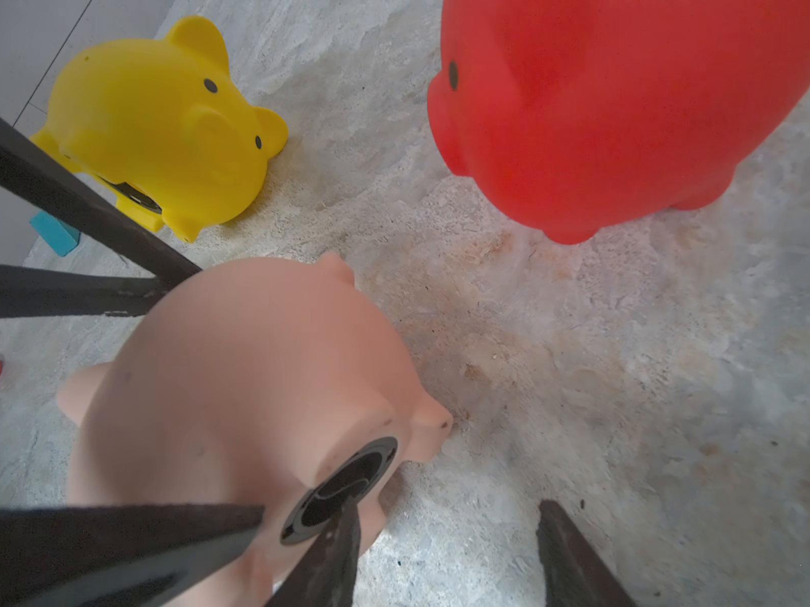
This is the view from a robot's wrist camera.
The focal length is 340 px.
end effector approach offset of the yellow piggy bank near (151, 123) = 6.2 in
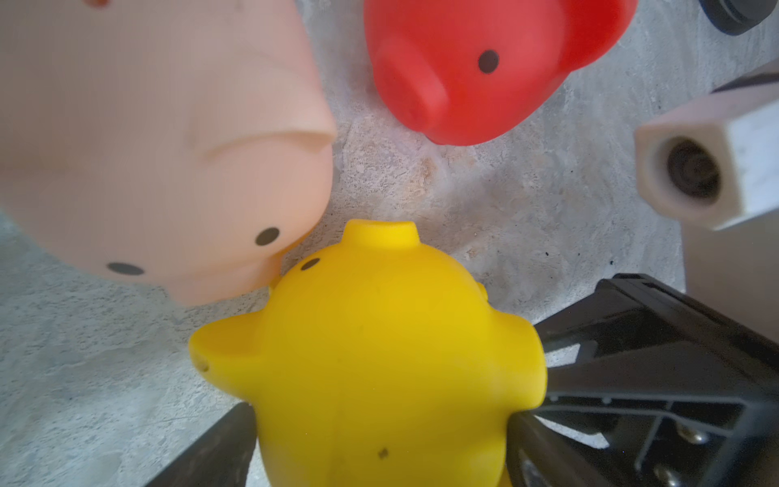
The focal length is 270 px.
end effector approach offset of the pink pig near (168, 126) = 0.2 in
